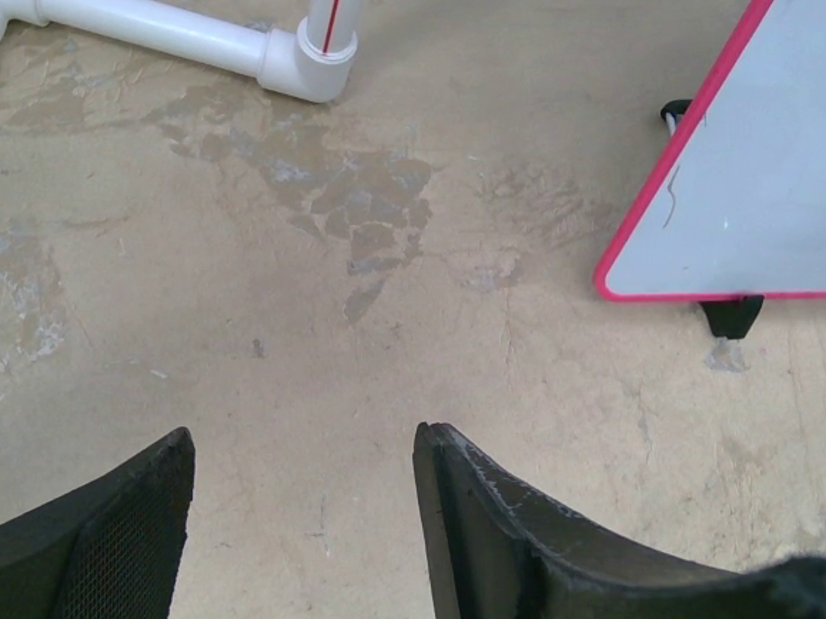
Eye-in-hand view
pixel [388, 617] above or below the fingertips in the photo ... below
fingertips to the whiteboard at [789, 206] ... 315 mm
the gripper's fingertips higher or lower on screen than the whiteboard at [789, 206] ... lower
